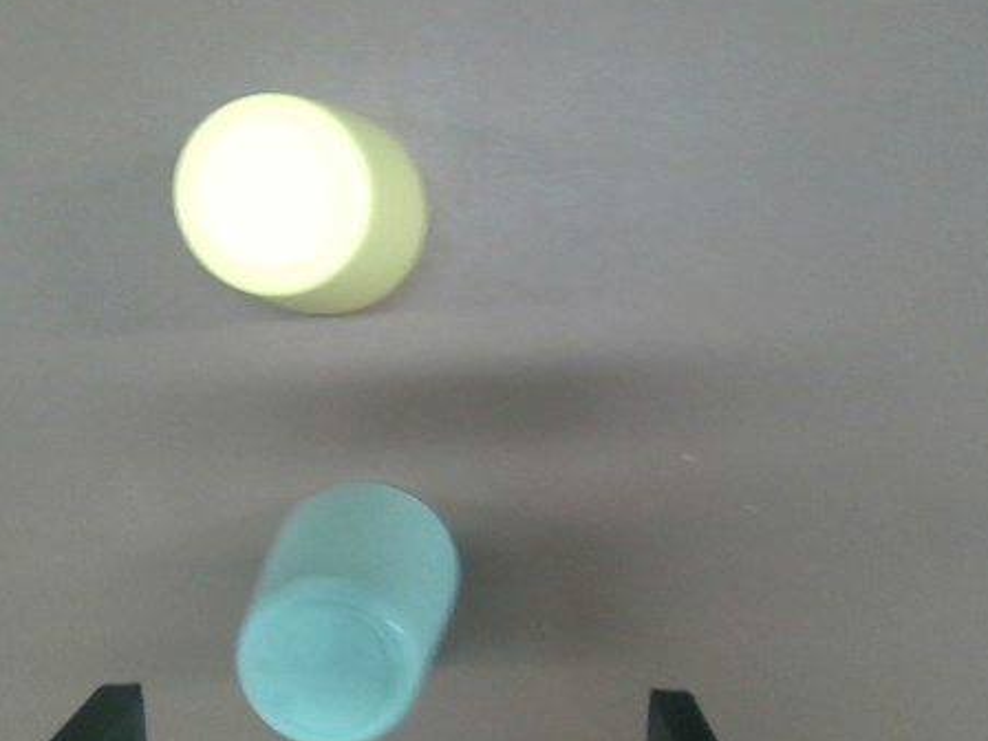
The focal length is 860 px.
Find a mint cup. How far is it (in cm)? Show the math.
Position in the image: (349, 616)
Edges: (258, 579), (435, 652)
Apparent size = √((435 − 258)² + (652 − 579)²) = 191 px
Real size ≈ 6.2 cm
Depth = focal length × real size ÷ apparent size = 860 × 6.2 ÷ 191 = 27.9 cm
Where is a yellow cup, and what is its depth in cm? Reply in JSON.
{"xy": [290, 201], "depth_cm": 24.0}
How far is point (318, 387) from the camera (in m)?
0.330
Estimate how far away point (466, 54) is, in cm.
31.1
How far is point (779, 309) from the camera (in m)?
0.321
